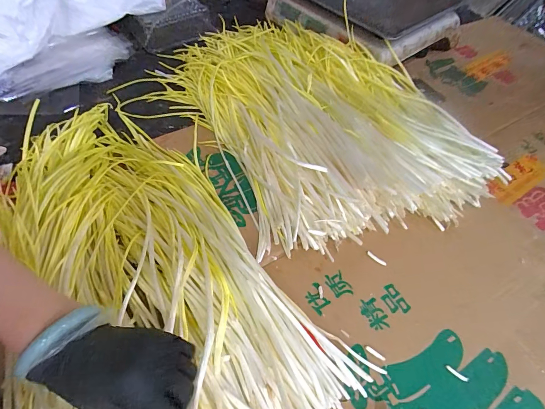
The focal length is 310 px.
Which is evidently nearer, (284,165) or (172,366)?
(172,366)

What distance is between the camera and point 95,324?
26.4cm

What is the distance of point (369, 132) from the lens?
45.6cm

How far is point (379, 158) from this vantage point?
16.91 inches

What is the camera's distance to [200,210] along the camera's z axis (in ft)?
1.399

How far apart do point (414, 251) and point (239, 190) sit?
26.2 cm

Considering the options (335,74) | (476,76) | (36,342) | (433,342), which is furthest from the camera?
(476,76)

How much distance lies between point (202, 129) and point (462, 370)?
19.52 inches

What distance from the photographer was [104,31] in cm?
66.0

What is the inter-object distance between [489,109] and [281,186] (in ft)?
1.502

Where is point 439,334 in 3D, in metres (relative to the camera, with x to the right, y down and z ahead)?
(0.197, 0.153, 0.365)

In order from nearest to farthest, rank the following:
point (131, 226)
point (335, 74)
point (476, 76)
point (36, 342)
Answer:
1. point (36, 342)
2. point (131, 226)
3. point (335, 74)
4. point (476, 76)

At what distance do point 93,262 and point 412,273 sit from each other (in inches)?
16.01

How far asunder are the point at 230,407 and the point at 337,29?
621 mm

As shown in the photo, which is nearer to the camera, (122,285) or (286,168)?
(122,285)

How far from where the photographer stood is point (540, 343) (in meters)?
0.361

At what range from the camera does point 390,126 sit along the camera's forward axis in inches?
18.39

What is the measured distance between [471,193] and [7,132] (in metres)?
0.749

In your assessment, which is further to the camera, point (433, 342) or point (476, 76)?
point (476, 76)

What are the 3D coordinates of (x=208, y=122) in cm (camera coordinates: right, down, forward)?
(-11.0, -14.2, 53.3)

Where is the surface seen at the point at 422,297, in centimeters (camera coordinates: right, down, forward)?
(18.9, 11.7, 38.9)

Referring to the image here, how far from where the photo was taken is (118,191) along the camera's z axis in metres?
0.441

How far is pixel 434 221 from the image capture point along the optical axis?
432 millimetres
